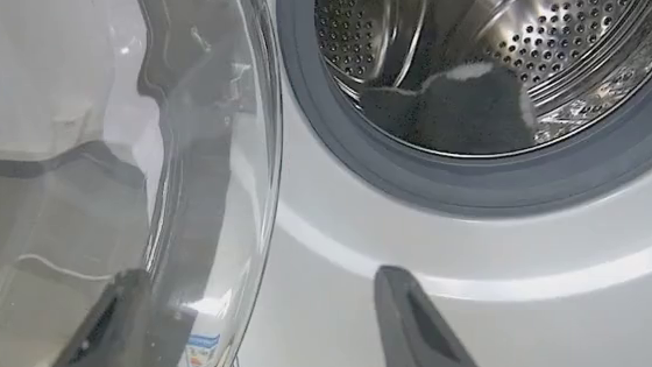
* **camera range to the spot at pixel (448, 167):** 0.528m
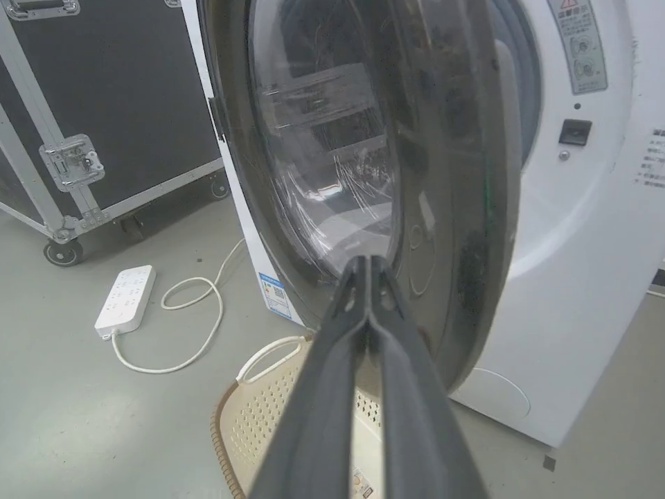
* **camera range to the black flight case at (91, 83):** 0.907m
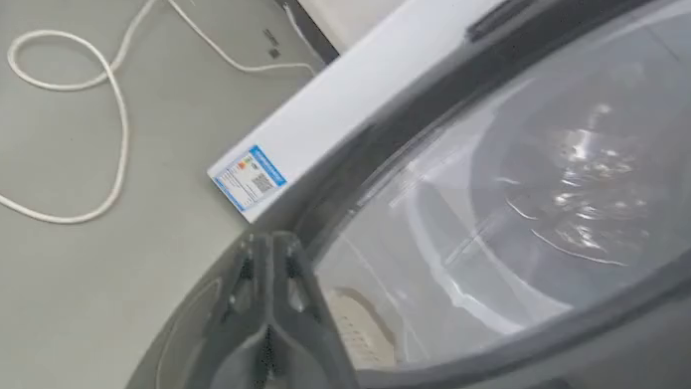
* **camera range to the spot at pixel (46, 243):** 0.532m
